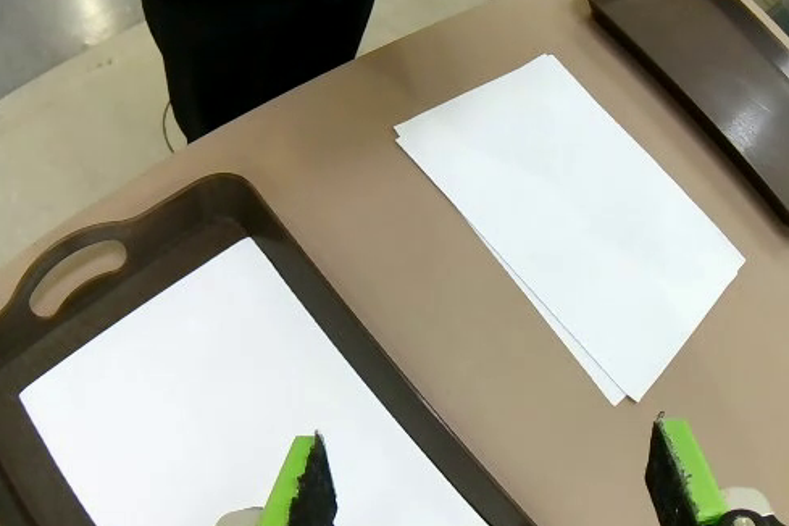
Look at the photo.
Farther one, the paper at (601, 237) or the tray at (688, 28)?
The tray.
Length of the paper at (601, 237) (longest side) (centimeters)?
Around 29.8 cm.
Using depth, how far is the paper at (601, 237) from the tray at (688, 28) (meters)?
Around 0.374 m.
